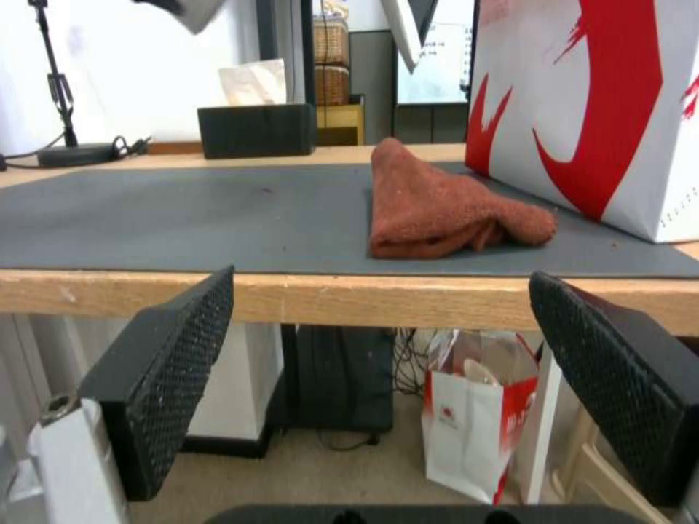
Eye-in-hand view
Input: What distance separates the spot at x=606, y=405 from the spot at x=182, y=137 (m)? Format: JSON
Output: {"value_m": 0.986}
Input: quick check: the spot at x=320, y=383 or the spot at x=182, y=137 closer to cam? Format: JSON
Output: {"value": "spot at x=182, y=137"}
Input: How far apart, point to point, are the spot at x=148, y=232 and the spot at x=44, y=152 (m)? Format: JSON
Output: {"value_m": 0.629}
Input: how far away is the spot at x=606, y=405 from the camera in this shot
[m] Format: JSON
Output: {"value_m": 0.087}
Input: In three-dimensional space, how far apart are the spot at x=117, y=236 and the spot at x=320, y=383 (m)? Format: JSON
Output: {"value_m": 1.115}
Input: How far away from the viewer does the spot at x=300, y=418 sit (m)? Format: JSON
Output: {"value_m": 1.256}
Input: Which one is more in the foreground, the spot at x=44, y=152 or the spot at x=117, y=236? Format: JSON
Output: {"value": "spot at x=117, y=236"}
